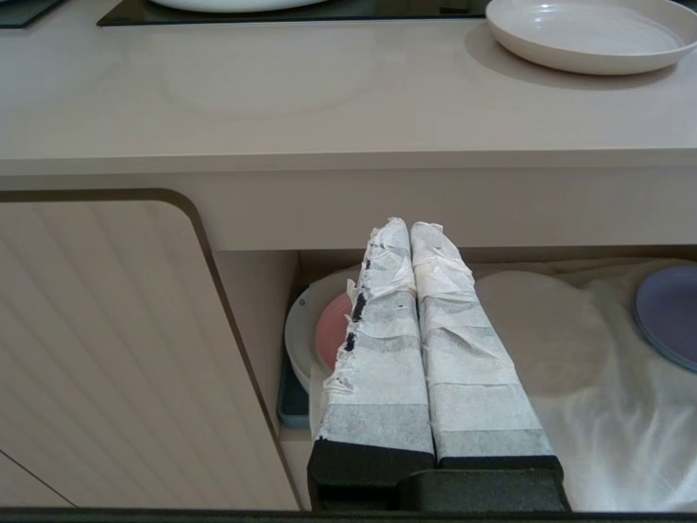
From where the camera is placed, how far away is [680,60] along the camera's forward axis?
43.7cm

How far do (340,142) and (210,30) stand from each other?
0.28 metres

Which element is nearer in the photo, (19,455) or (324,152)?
(324,152)

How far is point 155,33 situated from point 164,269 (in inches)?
11.11

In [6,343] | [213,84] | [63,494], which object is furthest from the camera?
[63,494]

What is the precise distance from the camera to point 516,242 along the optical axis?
0.42m

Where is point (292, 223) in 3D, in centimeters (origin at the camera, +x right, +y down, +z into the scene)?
(-4.6, -3.2, 39.8)

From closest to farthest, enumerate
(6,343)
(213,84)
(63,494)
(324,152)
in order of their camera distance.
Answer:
(324,152) → (213,84) → (6,343) → (63,494)

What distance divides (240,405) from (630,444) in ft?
1.83

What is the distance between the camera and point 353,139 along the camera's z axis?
0.35 metres

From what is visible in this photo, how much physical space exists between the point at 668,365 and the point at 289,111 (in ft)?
2.14

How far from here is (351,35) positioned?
49.7 centimetres

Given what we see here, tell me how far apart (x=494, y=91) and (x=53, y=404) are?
23.43 inches

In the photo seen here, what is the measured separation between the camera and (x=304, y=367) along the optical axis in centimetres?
69.8

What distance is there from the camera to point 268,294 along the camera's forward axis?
0.64 meters

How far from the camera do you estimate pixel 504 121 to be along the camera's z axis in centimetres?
36.5

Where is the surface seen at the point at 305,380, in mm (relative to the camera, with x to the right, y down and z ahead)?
(-62, 172, 689)

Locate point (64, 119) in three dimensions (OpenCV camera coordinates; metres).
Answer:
(-0.232, -0.117, 0.397)

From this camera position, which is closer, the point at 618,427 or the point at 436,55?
the point at 436,55

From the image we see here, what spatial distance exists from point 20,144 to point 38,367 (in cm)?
26.4

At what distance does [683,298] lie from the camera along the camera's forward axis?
2.429ft

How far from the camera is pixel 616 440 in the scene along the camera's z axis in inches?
26.24

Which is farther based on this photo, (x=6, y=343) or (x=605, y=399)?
(x=605, y=399)
